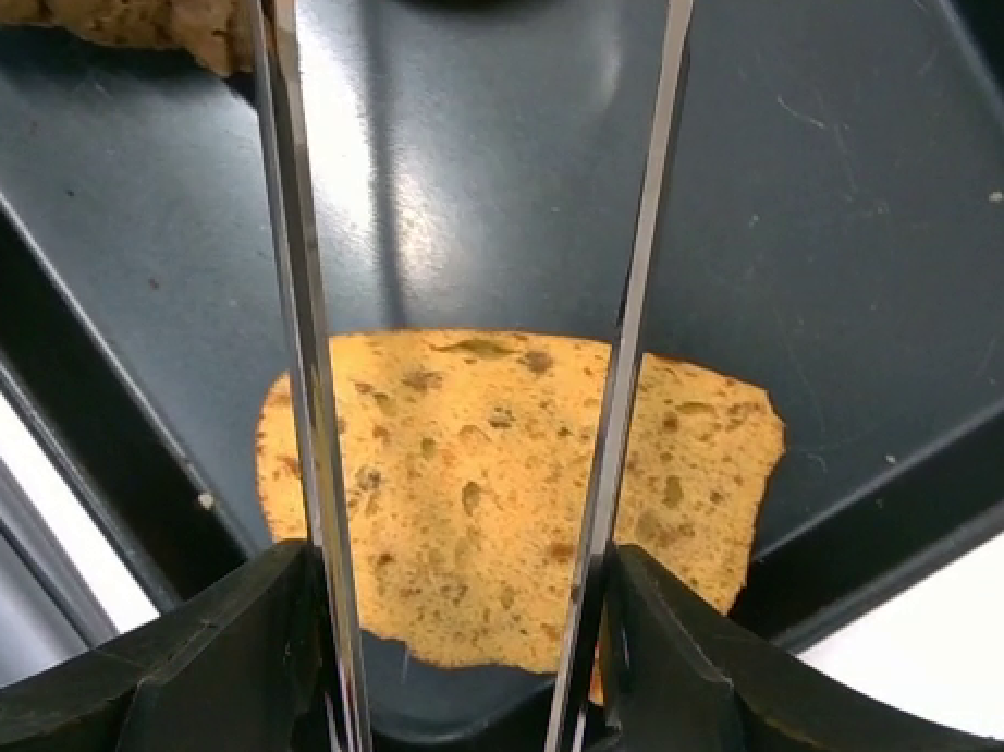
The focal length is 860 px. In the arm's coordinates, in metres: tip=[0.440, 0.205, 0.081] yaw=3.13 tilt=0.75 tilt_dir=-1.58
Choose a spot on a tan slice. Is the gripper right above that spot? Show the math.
Tan slice: pixel (464, 426)
Where the gripper would land: (467, 517)
Offset right in the image ≈ -0.001 m
Offset up in the image ≈ 0.020 m
Image right, in the arm's axes = (cos(yaw), sin(yaw)) = (cos(3.13), sin(3.13)) = (-1.000, 0.012)
Image up, in the arm's axes = (-sin(yaw), cos(yaw)) = (-0.012, -1.000)
Move = offset right × image right + offset up × image up = -0.001 × (-1.000, 0.012) + 0.020 × (-0.012, -1.000) = (0.001, -0.020) m
New position = tip + move = (0.440, 0.205) + (0.001, -0.020) = (0.441, 0.185) m
Distance to move = √(0.001² + (-0.020)²) = 0.02002 m
Lined up (within 0.02 m)? 0.02002 ≥ 0.02, so no
